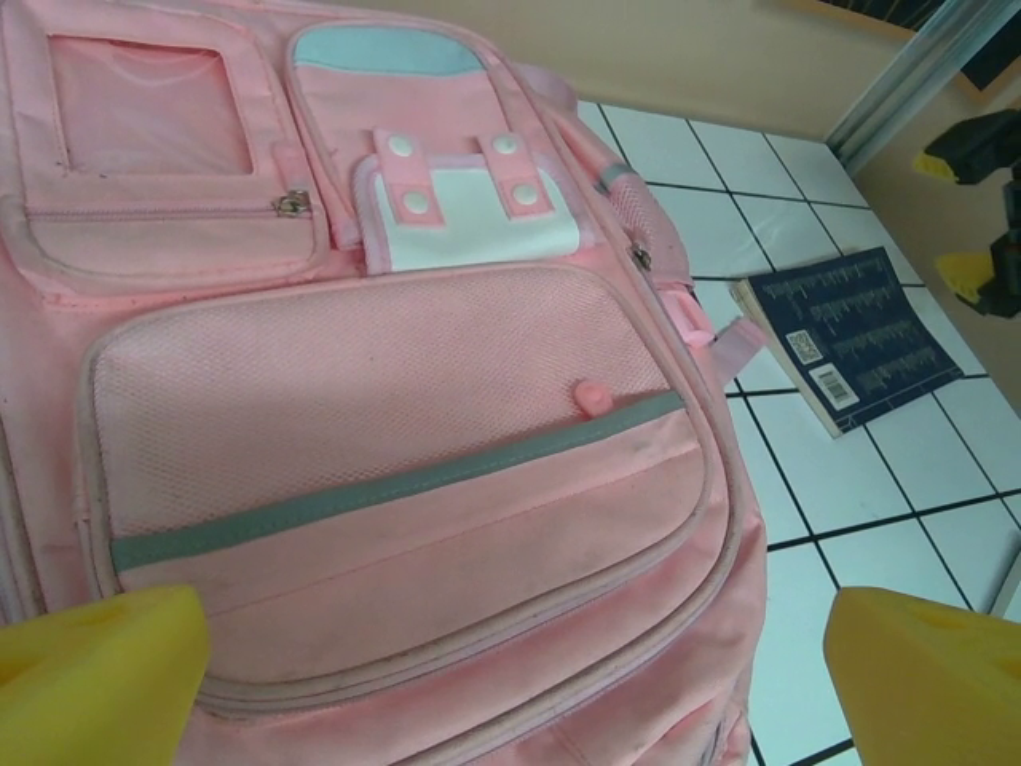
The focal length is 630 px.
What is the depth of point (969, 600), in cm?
39.5
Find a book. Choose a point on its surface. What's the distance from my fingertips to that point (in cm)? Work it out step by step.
Where the fingertips would meet: at (517, 616), depth ≈ 9.4 cm
Book: at (854, 335), depth ≈ 48.9 cm
Ahead = object depth − fingertip depth = 48.9 − 9.4 = 39.5 cm
Right of the fingertips ≈ 26.9 cm
Down from the fingertips ≈ -7.4 cm
Distance = √(ahead² + right² + down²) = √(39.5² + 26.9² + (-7.4)²) = 48.4 cm
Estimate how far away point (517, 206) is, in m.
0.324
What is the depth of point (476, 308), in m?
0.281
